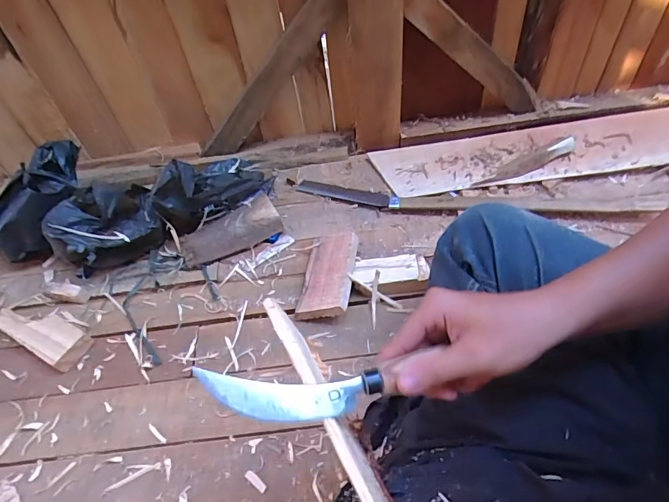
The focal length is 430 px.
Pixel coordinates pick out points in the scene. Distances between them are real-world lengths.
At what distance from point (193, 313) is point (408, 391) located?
0.471 metres

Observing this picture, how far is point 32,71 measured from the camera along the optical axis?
0.756 meters

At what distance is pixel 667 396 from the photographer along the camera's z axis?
362 mm

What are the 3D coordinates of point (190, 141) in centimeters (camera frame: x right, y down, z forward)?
(-29.9, -22.8, 90.2)

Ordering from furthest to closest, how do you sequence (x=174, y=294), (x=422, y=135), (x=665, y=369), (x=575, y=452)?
1. (x=422, y=135)
2. (x=174, y=294)
3. (x=665, y=369)
4. (x=575, y=452)

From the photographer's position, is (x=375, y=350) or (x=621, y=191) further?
(x=621, y=191)

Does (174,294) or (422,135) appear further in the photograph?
(422,135)

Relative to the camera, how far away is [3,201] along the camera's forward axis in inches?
28.34

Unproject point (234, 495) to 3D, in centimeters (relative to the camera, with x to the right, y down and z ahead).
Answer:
(-11.9, 28.9, 51.3)

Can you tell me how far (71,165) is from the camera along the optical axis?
0.776 m

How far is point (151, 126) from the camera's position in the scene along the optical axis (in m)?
0.871

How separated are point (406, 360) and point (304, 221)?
1.689 ft

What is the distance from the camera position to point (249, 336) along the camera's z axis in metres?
0.646

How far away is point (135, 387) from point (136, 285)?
18.5 cm

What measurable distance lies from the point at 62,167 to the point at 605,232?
92.5 centimetres

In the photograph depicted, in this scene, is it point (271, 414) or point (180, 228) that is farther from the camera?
point (180, 228)

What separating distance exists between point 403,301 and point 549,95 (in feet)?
1.807

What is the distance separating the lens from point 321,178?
2.804 ft

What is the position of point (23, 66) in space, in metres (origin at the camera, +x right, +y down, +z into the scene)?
(-0.536, -0.317, 0.745)

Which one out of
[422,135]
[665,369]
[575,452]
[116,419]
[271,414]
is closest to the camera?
[271,414]

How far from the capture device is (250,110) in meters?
0.818

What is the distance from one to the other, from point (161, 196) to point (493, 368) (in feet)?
2.032

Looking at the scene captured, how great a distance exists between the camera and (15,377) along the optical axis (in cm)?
64.5
